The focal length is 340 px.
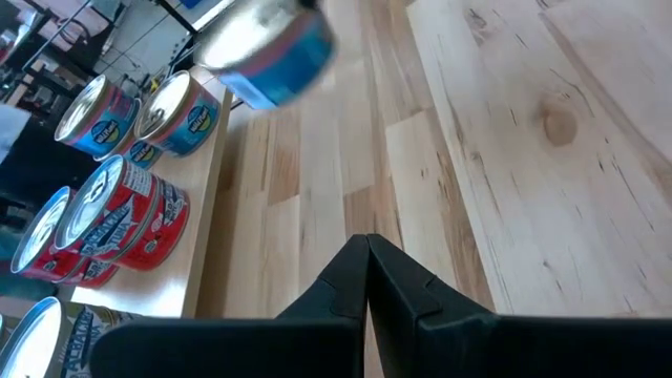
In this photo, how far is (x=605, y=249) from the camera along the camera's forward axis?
0.164 meters

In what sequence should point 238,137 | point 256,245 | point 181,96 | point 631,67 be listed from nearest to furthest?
point 631,67, point 256,245, point 181,96, point 238,137

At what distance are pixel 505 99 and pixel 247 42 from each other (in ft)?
0.566

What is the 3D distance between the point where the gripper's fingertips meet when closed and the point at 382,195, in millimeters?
146

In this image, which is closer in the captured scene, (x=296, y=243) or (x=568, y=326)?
(x=568, y=326)

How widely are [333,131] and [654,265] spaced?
0.782 ft

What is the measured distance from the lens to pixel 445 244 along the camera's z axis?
0.210 metres

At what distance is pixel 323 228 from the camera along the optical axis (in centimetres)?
27.0

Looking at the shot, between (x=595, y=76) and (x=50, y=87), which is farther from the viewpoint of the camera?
(x=50, y=87)

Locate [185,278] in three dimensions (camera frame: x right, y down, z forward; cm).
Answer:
(-11.9, 6.7, 26.4)

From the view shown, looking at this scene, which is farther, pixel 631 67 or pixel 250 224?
pixel 250 224

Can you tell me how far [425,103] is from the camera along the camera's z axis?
10.65 inches

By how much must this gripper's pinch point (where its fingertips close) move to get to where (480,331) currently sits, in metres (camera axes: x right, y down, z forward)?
(0.006, -0.003, -0.070)

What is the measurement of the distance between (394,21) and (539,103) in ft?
0.609

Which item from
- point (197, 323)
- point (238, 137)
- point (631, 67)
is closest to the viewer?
point (197, 323)

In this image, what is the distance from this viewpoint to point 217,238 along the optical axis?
33.9 centimetres

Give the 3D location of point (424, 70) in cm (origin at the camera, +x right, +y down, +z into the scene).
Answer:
(7.3, -10.3, 28.7)

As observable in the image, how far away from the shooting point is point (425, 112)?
26.6 cm

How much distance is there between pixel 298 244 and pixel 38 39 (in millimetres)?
4581

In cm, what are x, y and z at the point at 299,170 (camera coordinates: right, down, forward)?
(-3.6, -2.0, 31.8)

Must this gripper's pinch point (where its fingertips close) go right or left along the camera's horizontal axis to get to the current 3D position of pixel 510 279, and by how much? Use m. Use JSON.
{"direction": "right", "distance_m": 0.082}

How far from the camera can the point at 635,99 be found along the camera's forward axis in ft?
0.613

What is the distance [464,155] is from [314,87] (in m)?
0.198

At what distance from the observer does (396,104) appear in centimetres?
28.8

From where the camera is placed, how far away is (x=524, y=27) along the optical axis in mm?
251

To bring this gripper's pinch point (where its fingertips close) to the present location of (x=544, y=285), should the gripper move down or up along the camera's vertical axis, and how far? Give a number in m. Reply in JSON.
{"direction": "down", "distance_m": 0.028}

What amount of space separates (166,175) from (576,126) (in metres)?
0.364
